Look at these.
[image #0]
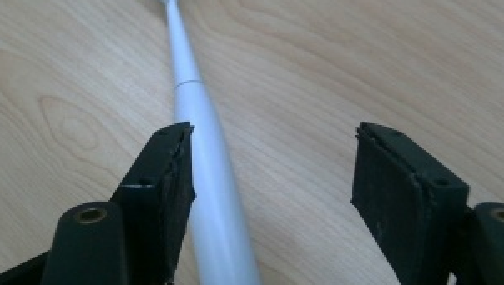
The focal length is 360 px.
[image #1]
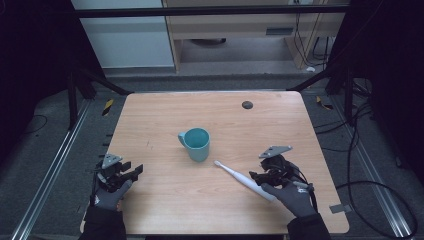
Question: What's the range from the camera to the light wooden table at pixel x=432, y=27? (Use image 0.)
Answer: Approx. 213 millimeters.

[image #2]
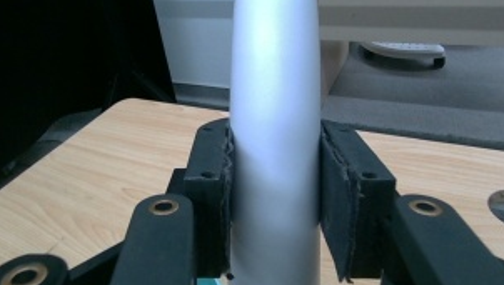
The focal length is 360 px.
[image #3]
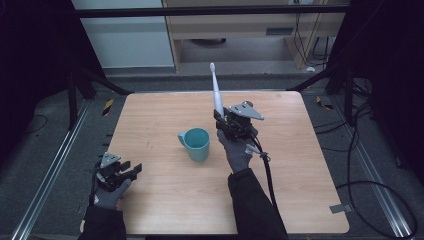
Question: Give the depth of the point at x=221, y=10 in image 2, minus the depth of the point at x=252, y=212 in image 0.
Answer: 1295 millimeters.

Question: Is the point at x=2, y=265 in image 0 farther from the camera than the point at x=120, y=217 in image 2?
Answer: No.

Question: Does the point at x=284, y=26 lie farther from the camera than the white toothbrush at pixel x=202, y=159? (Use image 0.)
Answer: Yes.

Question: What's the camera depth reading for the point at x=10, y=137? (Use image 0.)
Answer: Approx. 186 millimeters.

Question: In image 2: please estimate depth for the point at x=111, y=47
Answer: Approx. 1404 millimeters.

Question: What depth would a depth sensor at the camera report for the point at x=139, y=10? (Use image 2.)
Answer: Approx. 1394 millimeters.

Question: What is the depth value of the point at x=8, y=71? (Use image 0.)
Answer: Approx. 198 millimeters.

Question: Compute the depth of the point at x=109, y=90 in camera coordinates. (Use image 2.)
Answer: Approx. 1527 millimeters.

